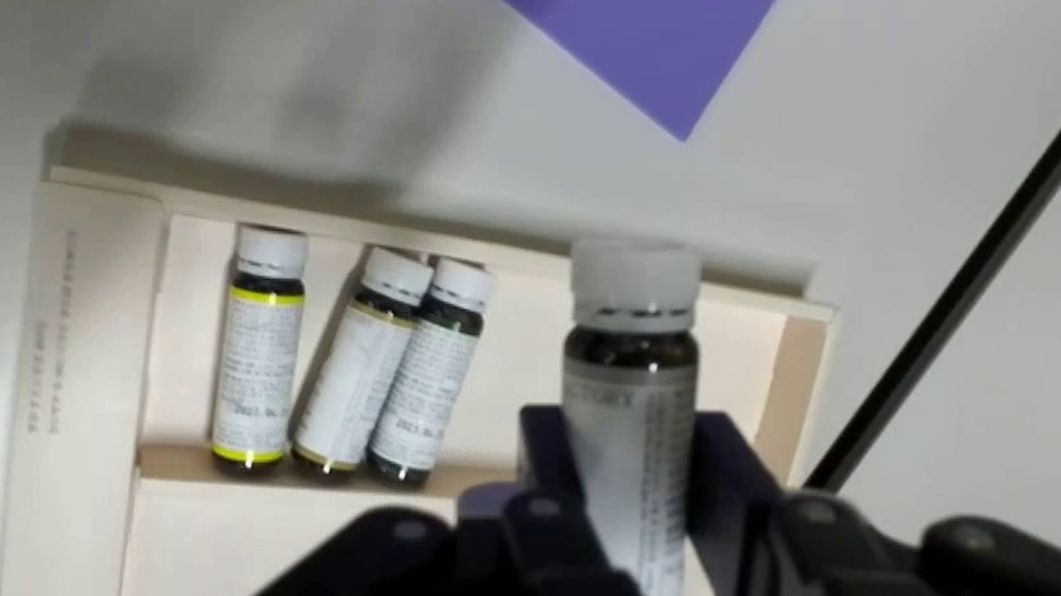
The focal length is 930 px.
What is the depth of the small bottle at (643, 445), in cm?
16.0
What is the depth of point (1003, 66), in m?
0.387
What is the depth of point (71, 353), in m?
0.274
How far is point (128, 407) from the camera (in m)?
0.284
